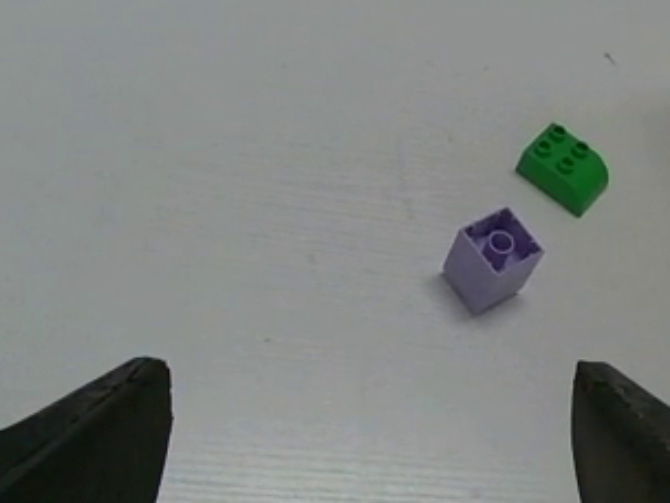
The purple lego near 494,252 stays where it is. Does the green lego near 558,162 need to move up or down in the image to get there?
Down.

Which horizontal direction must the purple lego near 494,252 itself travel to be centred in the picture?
Left.

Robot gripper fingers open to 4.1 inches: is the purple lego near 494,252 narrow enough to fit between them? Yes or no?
Yes.

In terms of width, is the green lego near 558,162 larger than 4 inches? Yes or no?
No.

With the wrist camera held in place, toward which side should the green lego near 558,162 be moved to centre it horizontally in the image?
Left.

